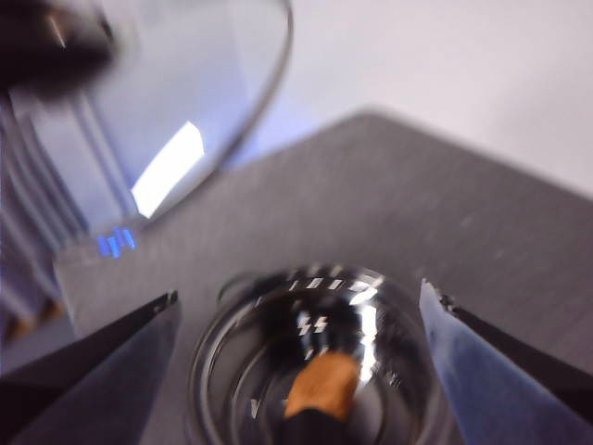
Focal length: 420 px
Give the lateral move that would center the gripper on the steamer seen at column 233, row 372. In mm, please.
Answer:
left: 76 millimetres
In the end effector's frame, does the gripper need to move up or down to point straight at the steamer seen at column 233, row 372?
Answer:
down
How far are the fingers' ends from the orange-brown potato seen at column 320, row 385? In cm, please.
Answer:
31.0 centimetres
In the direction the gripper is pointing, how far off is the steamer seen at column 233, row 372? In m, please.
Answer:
0.246 metres
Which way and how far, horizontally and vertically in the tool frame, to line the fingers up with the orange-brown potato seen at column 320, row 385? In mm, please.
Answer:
right: 17 millimetres; down: 227 millimetres
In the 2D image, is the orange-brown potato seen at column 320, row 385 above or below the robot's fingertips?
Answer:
below
